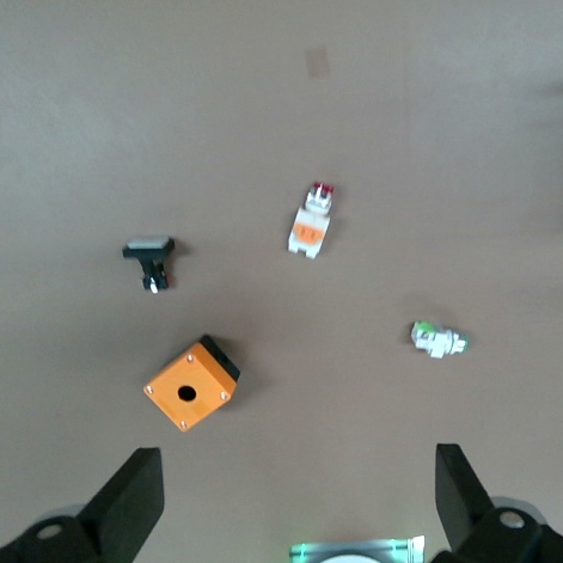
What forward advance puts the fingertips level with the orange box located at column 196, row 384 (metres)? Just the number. 0.361
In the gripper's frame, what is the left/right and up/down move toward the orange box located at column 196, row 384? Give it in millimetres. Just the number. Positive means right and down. (-145, 88)
